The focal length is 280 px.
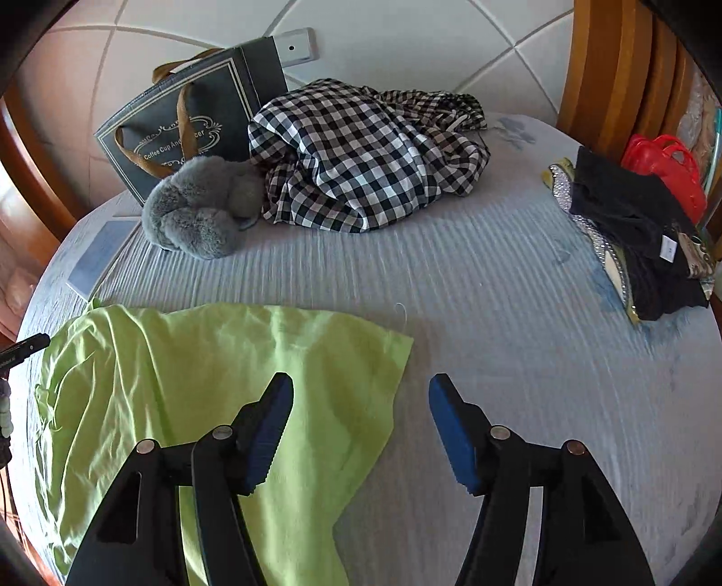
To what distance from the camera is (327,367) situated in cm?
17.2

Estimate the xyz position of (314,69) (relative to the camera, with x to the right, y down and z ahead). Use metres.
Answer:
(-0.097, -0.515, 0.436)

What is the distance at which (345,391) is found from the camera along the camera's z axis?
0.164m

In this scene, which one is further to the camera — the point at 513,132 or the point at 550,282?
the point at 513,132

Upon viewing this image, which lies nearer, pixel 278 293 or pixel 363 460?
pixel 363 460

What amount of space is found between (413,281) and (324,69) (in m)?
0.558

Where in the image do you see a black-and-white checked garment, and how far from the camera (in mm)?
(361, 157), 225 mm

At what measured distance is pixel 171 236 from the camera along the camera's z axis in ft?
0.774

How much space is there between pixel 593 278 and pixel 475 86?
57.4cm

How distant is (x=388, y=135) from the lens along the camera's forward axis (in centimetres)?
22.7

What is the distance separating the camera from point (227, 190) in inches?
9.61

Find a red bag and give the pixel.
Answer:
(668, 167)

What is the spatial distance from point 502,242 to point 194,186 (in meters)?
0.300

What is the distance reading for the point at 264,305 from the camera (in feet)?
0.692

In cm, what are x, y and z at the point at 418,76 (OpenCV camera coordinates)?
(13.5, -51.9, 46.0)

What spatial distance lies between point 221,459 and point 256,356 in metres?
0.131

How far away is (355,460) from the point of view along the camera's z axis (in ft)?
0.472

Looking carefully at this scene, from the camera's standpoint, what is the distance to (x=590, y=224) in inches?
7.69

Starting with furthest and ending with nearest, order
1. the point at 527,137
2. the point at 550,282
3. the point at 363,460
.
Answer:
the point at 527,137
the point at 550,282
the point at 363,460
